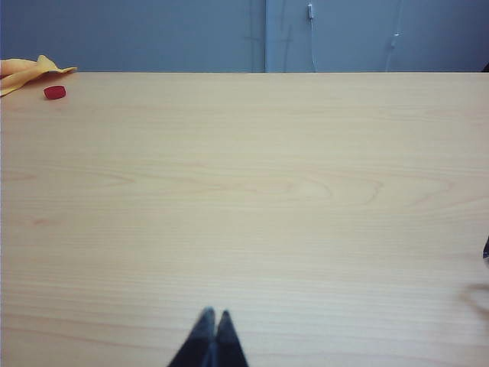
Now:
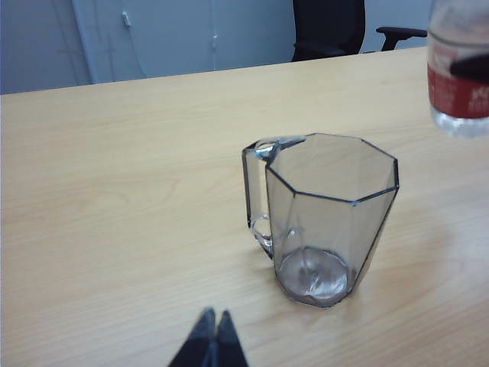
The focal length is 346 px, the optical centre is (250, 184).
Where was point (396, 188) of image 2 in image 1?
out of view
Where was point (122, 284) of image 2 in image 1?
[332, 277]
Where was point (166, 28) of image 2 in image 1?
[346, 23]
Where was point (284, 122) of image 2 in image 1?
out of view
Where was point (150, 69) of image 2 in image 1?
[320, 62]
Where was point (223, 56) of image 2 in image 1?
[400, 56]
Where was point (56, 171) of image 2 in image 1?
[263, 150]
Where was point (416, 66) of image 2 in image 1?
out of view
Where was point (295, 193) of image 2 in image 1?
out of view
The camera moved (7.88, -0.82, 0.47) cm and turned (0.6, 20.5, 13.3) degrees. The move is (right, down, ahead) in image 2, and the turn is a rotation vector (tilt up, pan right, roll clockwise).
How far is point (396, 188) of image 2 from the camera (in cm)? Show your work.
In image 1: out of view, so can't triangulate
Depth by eye ≈ 19.0 cm
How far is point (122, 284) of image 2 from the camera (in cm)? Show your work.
In image 1: (332, 277)
Lens distortion: small
Without the rotation = (332, 277) rotated by (-0.6, -20.5, -13.3) degrees = (227, 271)
Disparity in x = 227 - 122 = 105 px
Pixels from centre = 227 - 250 = -23 px
Depth = (focal length × move right - pixels from centre × move ahead) / disparity = (346 × 7.88 - (-23) × 0.47) / 105 = (2726.48 - (-10.81)) / 105 = 2737.29 / 105 = 26.1 cm
